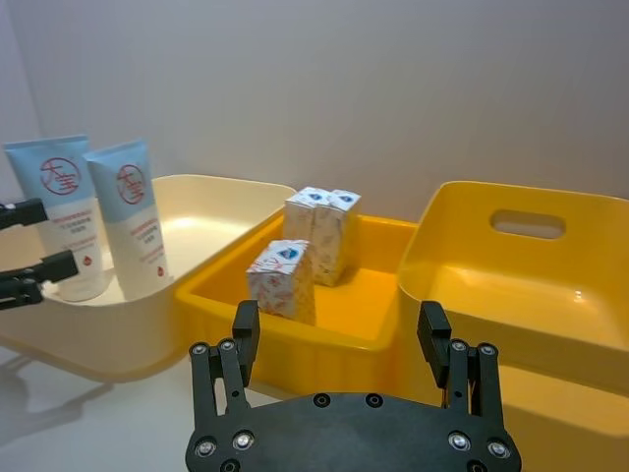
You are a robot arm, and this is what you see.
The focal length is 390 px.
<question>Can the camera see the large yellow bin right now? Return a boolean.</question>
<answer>true</answer>
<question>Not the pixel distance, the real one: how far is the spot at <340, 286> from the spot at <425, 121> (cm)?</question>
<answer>22.3 cm</answer>
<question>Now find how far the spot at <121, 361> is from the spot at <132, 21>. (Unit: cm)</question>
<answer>52.3 cm</answer>
